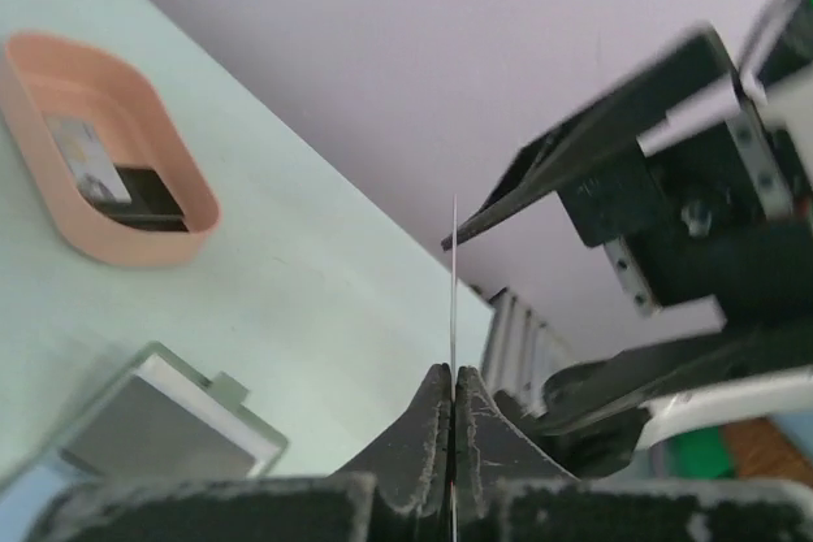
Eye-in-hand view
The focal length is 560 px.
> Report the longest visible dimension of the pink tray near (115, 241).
About 197 millimeters
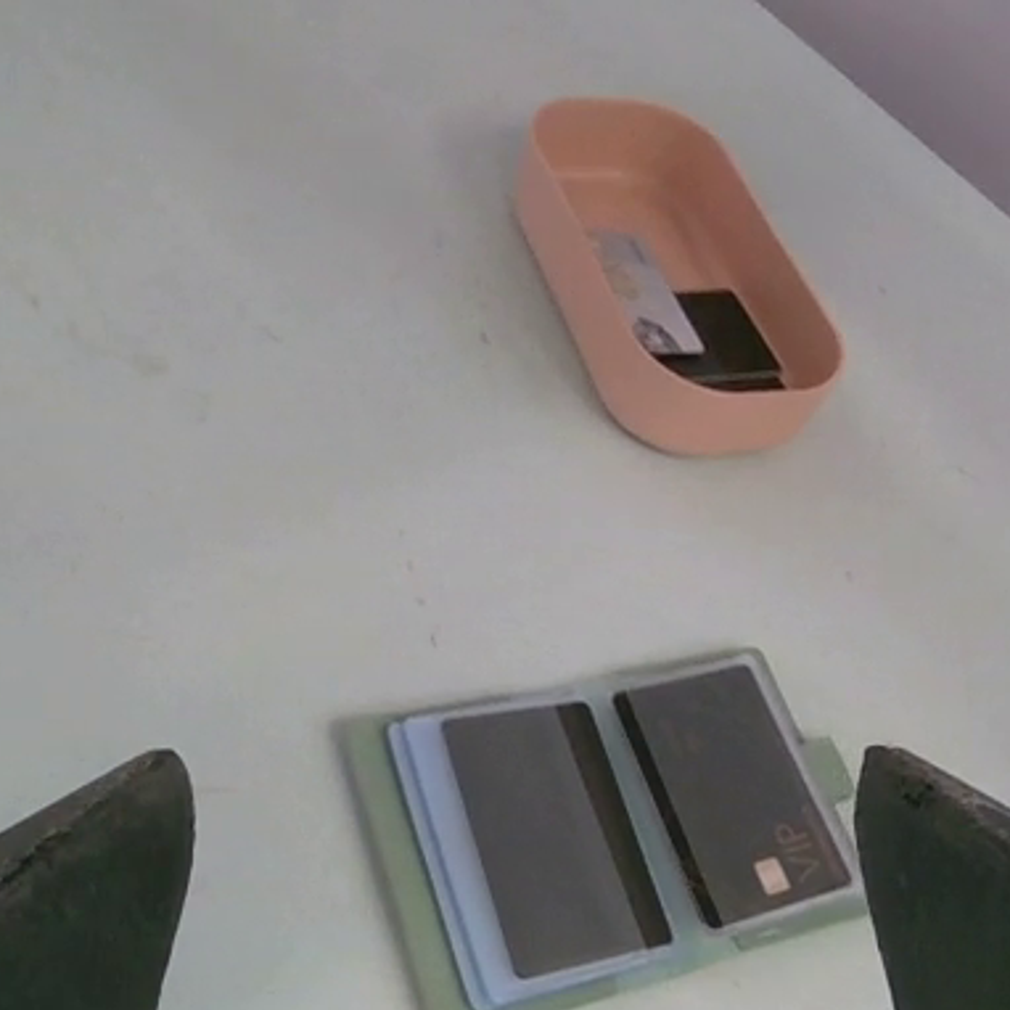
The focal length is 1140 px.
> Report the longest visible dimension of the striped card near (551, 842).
About 85 millimeters
